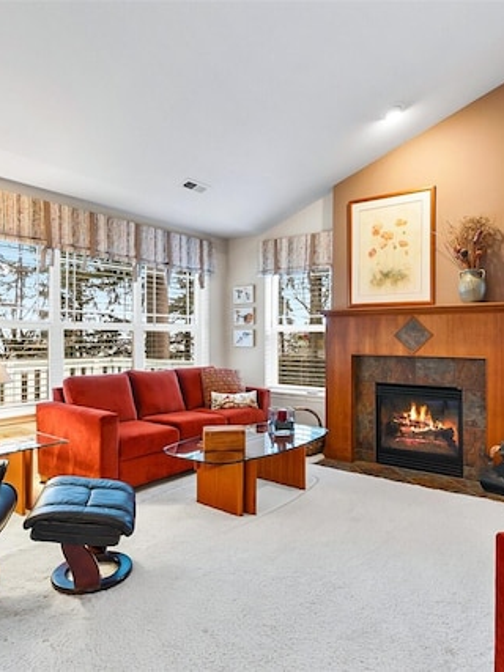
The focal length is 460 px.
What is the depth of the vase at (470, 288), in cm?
384.0
